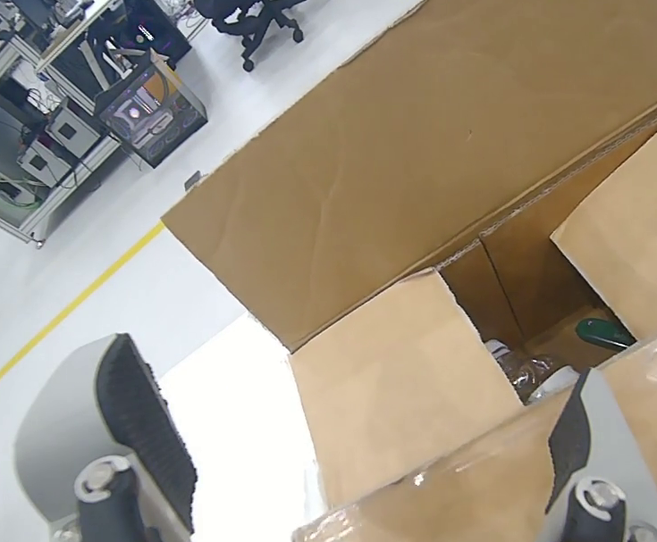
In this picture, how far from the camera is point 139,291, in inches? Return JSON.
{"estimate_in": 84.5}
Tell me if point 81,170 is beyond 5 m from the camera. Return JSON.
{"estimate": false}
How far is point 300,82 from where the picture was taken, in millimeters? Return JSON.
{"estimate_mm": 2370}
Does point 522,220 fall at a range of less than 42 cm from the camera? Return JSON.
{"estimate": true}
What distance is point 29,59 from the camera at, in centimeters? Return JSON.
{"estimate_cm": 271.0}
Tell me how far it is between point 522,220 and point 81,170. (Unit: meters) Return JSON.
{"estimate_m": 3.442}
